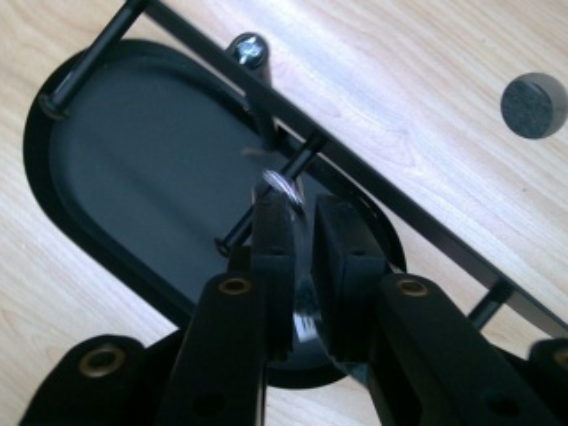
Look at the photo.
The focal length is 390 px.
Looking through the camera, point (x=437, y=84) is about 29cm away.
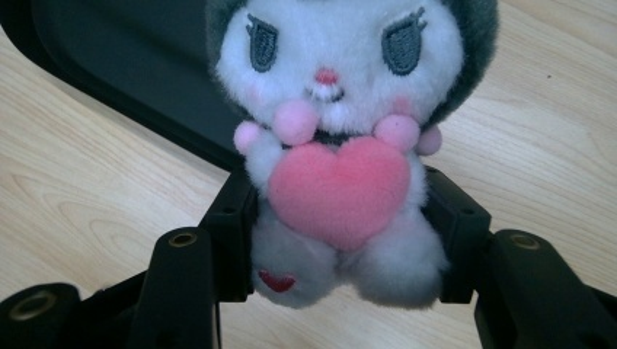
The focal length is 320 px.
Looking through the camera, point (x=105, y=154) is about 24cm away.
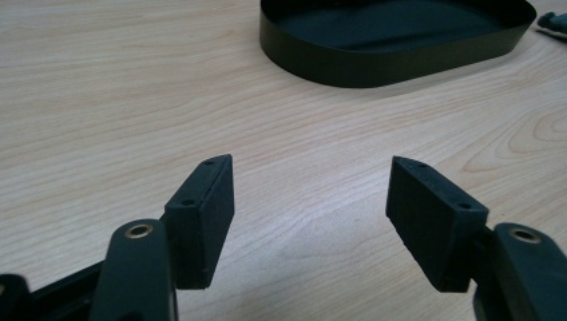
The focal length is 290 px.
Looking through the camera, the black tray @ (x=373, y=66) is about 22cm away.
